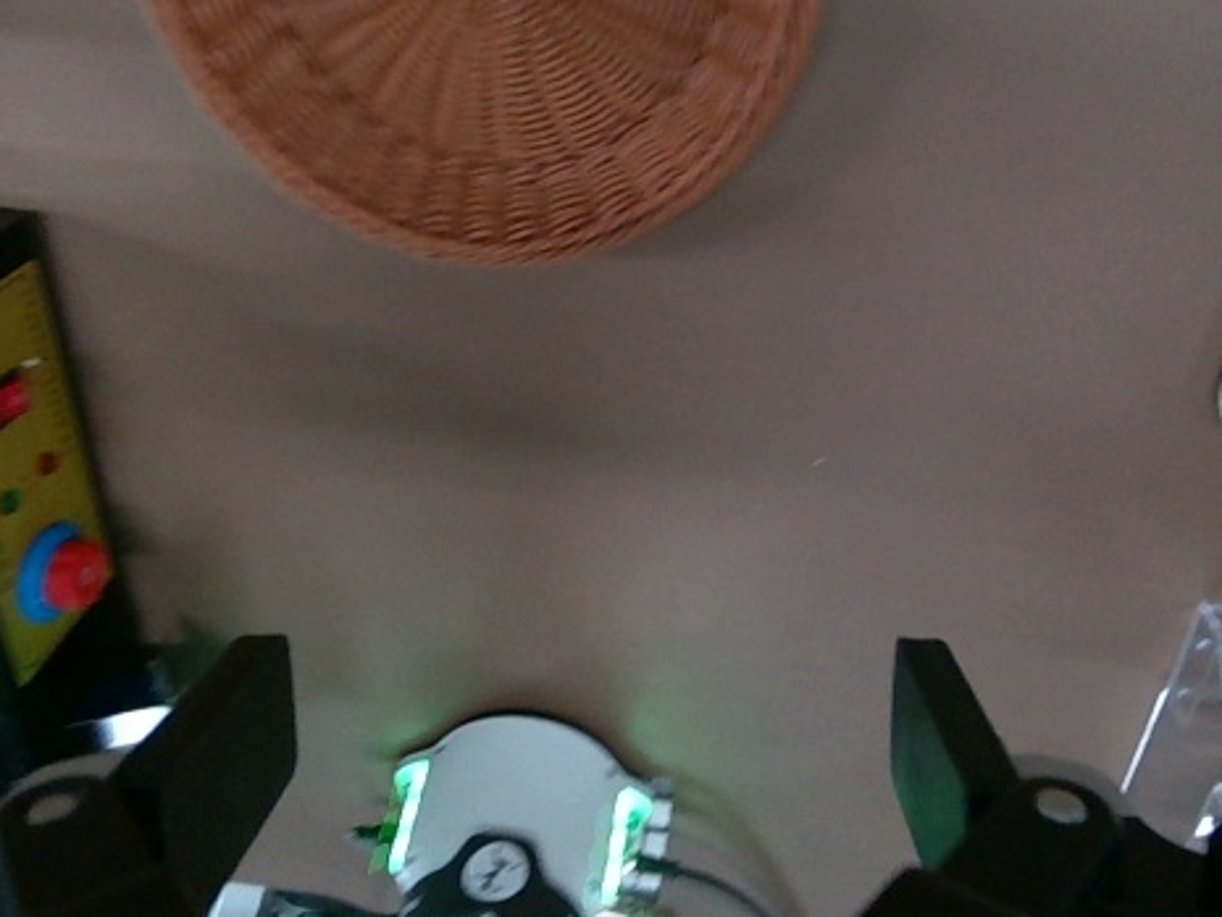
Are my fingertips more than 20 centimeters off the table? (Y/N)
Y
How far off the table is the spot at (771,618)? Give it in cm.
0.0
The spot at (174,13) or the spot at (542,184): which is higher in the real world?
spot at (174,13)
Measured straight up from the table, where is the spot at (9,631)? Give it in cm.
10.9
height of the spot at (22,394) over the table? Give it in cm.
5.3
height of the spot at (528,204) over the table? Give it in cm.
2.9
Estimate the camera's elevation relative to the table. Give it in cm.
49.4
